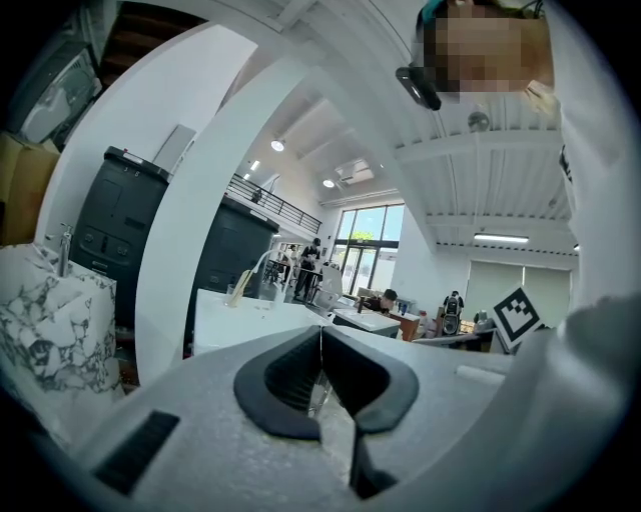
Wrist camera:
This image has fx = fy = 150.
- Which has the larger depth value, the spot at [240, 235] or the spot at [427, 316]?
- the spot at [427, 316]
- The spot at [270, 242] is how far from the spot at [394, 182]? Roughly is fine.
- about 202 cm
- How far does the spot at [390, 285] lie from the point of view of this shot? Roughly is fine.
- about 496 cm
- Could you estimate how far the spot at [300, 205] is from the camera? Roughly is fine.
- about 693 cm
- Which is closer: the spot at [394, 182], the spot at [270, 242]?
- the spot at [270, 242]
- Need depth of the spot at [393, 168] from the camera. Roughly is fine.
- about 179 cm
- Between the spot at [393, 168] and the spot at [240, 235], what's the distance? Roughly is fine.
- about 202 cm
